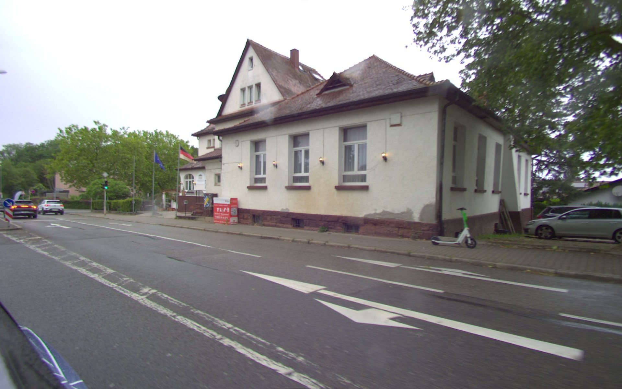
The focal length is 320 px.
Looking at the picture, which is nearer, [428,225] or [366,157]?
[428,225]

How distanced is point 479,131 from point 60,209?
1504 inches

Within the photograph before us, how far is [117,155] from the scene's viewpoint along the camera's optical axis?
40093 millimetres

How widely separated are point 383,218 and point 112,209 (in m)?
33.2

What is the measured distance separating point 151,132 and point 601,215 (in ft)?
169

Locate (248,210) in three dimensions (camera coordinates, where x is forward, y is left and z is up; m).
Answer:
(17.60, 3.11, -0.88)

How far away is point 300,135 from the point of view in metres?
15.8

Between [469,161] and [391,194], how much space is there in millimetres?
3979

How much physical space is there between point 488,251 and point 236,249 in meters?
12.9

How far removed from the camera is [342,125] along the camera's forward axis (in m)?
13.4

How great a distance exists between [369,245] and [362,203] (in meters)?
3.07

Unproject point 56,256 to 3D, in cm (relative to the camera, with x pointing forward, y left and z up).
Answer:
(809, 624, -153)

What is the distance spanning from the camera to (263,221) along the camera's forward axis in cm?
1675

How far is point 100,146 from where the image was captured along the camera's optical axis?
39.6 m

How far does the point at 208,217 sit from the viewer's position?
67.1 ft

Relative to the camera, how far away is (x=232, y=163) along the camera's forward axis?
18.7 meters

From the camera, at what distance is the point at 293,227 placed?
1540 cm

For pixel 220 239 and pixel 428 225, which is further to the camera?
pixel 220 239

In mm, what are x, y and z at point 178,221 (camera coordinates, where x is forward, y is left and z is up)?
(21343, 8441, -1829)

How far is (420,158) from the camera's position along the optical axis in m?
11.2

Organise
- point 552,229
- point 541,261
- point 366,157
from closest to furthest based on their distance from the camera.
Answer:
point 541,261 → point 366,157 → point 552,229

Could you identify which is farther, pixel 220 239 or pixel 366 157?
pixel 366 157

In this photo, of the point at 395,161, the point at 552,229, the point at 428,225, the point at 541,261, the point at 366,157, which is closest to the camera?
the point at 541,261
